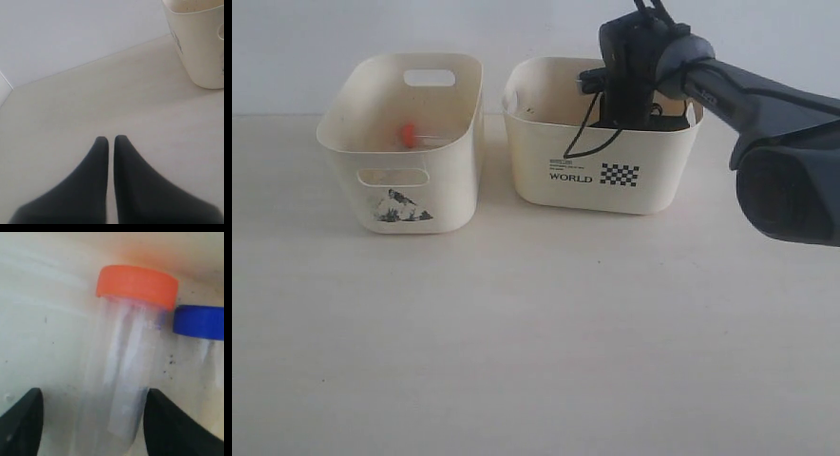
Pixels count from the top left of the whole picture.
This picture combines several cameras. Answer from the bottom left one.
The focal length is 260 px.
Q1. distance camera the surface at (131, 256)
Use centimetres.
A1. 11.9 centimetres.

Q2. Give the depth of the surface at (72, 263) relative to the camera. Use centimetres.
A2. 11.3 centimetres.

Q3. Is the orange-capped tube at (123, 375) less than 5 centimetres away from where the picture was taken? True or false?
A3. False.

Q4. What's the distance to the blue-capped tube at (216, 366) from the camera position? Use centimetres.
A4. 12.6 centimetres.

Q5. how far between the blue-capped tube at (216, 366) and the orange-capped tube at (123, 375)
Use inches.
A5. 1.7 inches.

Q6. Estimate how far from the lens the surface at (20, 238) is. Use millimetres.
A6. 107 millimetres.

